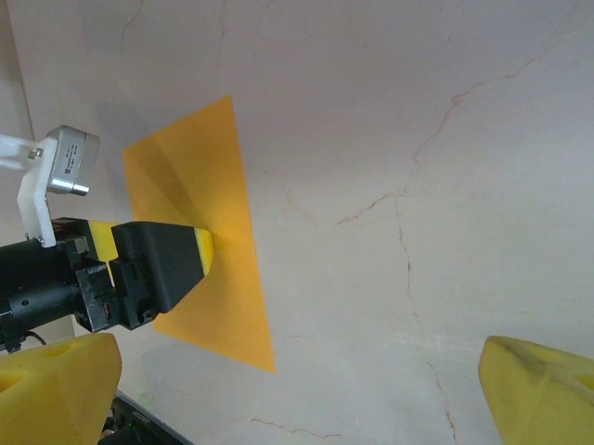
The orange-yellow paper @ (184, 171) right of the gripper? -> No.
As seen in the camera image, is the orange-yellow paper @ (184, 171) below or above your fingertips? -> In the camera image, the orange-yellow paper @ (184, 171) is above the fingertips.
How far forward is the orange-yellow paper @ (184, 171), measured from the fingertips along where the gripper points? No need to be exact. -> Estimated 0.22 metres.
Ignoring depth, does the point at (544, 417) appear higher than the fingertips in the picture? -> No.
